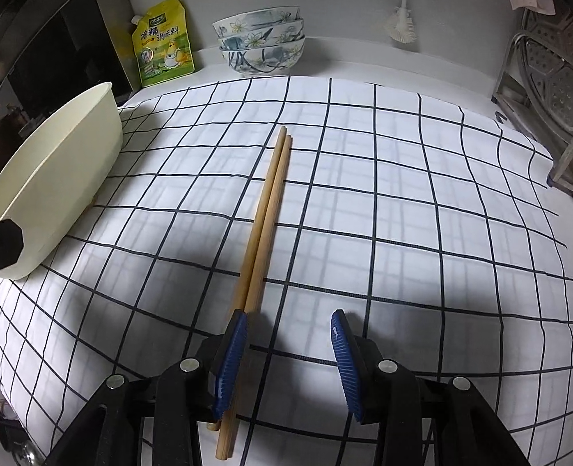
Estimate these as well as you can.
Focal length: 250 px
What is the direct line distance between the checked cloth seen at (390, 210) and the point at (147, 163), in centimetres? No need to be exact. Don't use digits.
twenty-three centimetres
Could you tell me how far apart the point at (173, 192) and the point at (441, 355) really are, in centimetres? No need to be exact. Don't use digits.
twenty-two centimetres
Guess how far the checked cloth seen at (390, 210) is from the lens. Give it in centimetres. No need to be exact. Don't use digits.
sixteen centimetres
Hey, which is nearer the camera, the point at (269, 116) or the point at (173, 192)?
the point at (173, 192)
